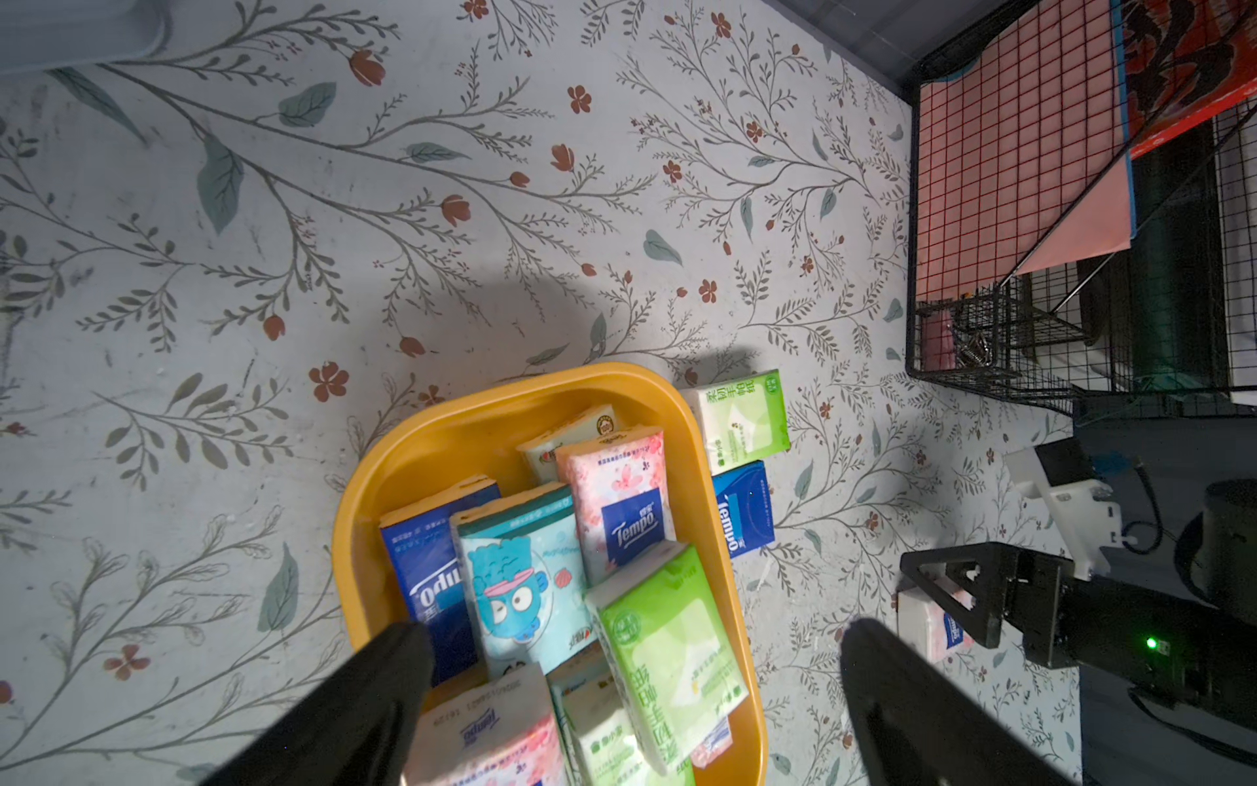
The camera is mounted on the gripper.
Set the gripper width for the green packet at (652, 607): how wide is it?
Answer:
51mm.
